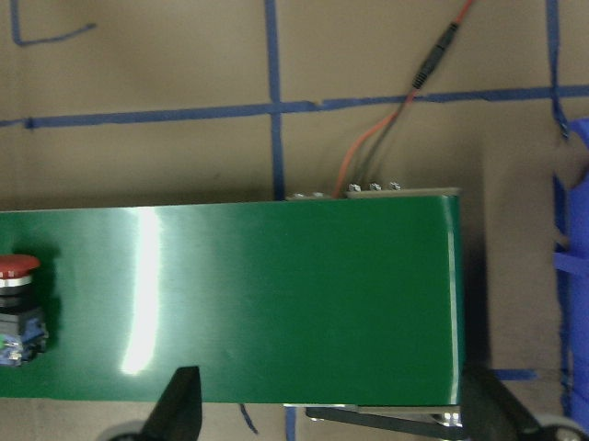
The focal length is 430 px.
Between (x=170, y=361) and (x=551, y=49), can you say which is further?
(x=551, y=49)

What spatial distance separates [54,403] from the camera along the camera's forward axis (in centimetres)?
41.9

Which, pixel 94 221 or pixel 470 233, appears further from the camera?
pixel 470 233

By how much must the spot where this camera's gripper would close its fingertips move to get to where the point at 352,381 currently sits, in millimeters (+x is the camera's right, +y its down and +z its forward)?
(30, 61, 155)

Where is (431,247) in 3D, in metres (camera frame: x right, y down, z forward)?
(0.097, 0.019, 0.307)

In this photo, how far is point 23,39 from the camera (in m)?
0.40

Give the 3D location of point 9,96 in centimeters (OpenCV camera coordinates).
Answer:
(-27.4, -11.8, 40.6)

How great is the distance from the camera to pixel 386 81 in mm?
371

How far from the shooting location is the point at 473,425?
0.440 feet

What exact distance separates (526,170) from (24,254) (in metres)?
0.42

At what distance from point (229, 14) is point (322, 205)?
0.667 feet

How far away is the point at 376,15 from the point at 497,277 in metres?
0.25

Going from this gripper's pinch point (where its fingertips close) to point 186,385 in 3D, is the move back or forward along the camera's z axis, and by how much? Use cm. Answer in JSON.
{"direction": "back", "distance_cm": 3.0}

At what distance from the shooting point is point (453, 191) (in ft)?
0.99

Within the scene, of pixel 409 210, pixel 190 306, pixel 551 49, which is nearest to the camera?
pixel 409 210

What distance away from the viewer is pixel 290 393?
320 mm

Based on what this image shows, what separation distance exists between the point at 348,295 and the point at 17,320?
0.24 m

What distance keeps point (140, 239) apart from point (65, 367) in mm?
121

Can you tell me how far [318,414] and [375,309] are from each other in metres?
0.10

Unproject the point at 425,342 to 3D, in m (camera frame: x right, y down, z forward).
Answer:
(0.094, 0.088, 0.310)

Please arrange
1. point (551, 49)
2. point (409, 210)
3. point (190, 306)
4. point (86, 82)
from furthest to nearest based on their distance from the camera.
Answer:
point (86, 82)
point (551, 49)
point (190, 306)
point (409, 210)

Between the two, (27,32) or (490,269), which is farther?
(27,32)

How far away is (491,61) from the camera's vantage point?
0.36 meters

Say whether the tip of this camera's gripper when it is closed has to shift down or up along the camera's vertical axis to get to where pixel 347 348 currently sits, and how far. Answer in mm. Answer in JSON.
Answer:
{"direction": "down", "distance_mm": 37}

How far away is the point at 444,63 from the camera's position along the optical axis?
365 millimetres

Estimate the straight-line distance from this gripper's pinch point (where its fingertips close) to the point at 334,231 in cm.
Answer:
16.0

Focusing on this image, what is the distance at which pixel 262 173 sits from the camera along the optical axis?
385 millimetres
